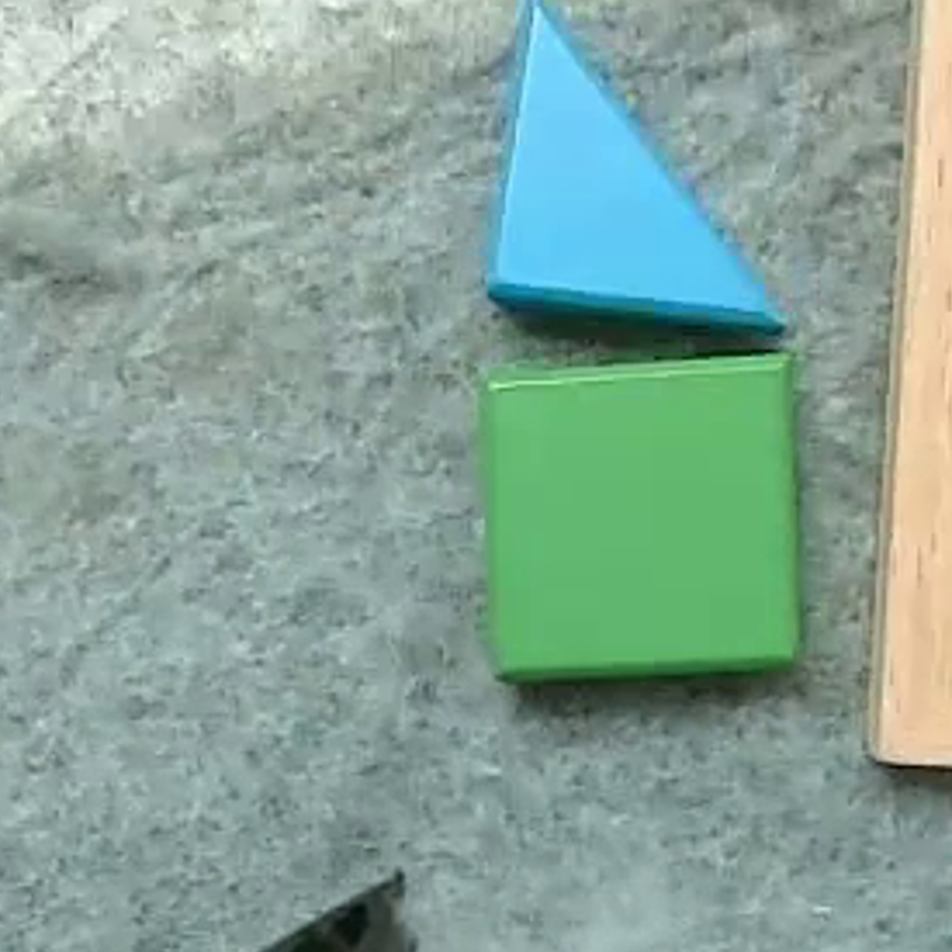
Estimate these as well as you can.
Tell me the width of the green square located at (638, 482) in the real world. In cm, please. 3.5cm.
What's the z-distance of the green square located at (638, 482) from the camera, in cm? 17.6cm.
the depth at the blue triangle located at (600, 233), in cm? 17.5cm.
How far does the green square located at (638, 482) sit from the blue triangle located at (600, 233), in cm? 2.8cm.
